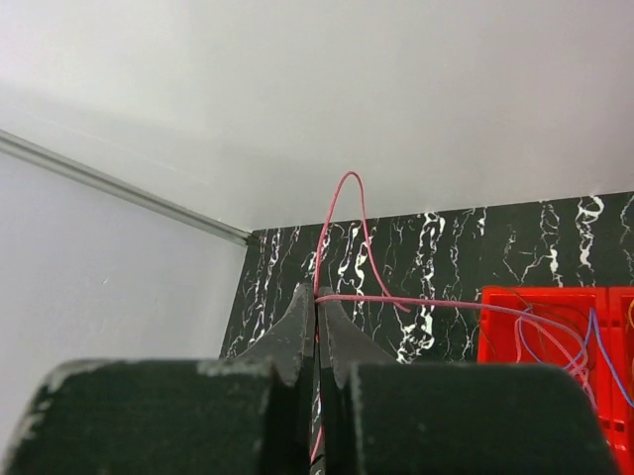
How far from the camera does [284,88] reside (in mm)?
392

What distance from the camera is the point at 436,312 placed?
565mm

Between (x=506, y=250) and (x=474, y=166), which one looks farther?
(x=506, y=250)

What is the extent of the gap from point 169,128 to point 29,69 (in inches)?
6.47

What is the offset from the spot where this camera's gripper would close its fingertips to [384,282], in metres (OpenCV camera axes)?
(0.108, 0.048, 0.496)

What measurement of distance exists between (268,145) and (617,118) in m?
0.378

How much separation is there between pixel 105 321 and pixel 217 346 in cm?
25.3

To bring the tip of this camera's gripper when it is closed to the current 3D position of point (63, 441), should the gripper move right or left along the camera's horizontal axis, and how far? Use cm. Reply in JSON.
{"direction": "left", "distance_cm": 1.8}

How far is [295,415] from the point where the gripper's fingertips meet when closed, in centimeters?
9.9

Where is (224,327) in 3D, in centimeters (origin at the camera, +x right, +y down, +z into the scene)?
(-23.3, 20.6, 93.4)

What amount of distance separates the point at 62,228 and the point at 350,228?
0.559 metres

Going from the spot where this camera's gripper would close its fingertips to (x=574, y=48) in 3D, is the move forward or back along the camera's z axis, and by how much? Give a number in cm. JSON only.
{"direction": "forward", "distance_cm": 12.9}

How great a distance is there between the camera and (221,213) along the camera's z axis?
88.7cm

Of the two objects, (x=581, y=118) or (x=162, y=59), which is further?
(x=162, y=59)

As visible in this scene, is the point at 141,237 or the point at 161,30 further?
the point at 141,237

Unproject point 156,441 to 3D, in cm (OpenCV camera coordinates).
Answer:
(-1.3, 1.6, 3.0)

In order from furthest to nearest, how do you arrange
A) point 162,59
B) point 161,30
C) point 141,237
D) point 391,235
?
point 141,237 > point 391,235 > point 162,59 > point 161,30

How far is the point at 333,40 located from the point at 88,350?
2.521 ft

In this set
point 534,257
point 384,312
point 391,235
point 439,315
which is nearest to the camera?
point 534,257

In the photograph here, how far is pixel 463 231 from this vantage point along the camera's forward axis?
0.578 meters

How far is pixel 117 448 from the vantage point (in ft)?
0.098

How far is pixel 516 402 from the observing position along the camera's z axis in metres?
0.032

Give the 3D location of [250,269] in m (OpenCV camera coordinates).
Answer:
(-0.170, 0.067, 0.933)

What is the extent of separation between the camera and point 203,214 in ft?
3.046

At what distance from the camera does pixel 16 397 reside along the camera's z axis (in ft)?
2.281

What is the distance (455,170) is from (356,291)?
0.286m

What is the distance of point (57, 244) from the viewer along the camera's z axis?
2.435ft
